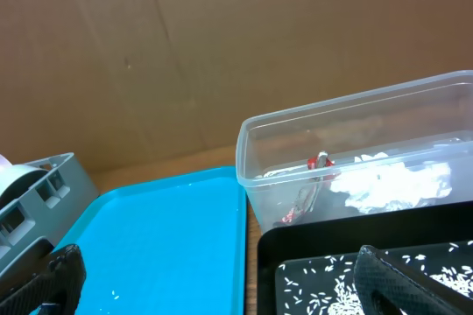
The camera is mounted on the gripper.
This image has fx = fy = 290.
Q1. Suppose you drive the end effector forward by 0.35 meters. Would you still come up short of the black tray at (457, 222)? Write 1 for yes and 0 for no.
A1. 0

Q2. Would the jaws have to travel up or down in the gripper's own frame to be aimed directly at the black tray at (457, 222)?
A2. Down.

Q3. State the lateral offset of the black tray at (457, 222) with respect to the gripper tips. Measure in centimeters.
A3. Right 22.3 centimeters.

